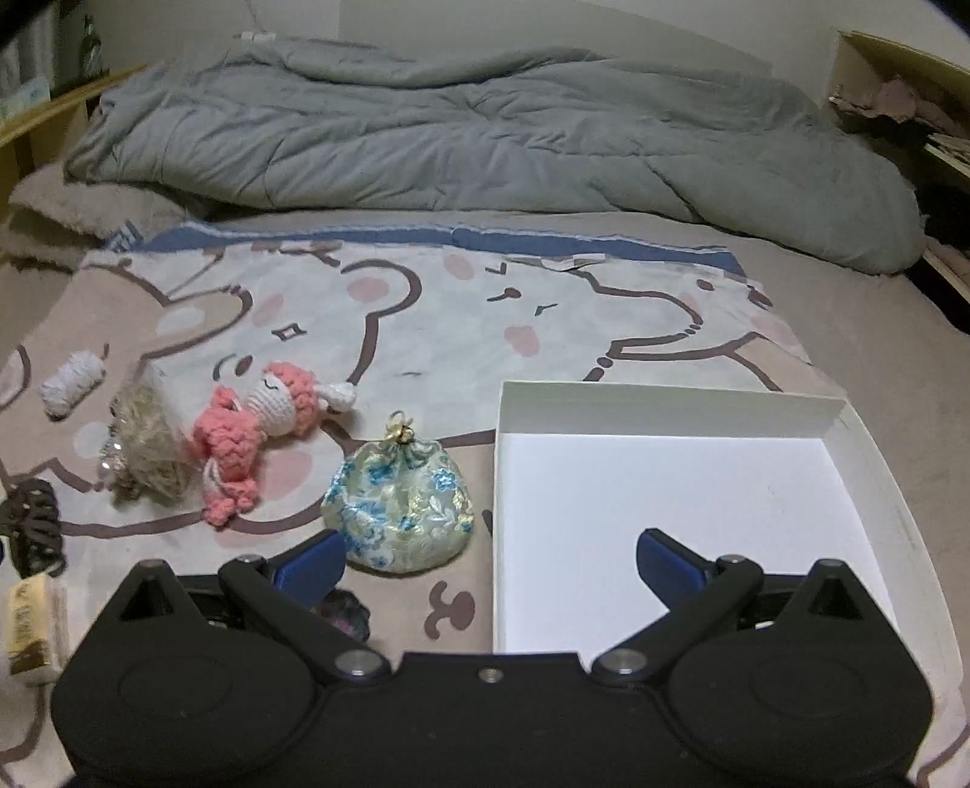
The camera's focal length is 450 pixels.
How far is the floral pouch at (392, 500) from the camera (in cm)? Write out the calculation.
Actual span ≈ 8.8 cm
Opposite edges: (349, 457), (450, 558)
Span in pixels = sqrt((450 - 349)^2 + (558 - 457)^2) = 143 px
Distance = focal length * actual span / span in pixels = 450 * 8.8 / 143 = 27.7 cm
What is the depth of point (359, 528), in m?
0.24
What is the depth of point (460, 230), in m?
0.55
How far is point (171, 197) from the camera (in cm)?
53.7
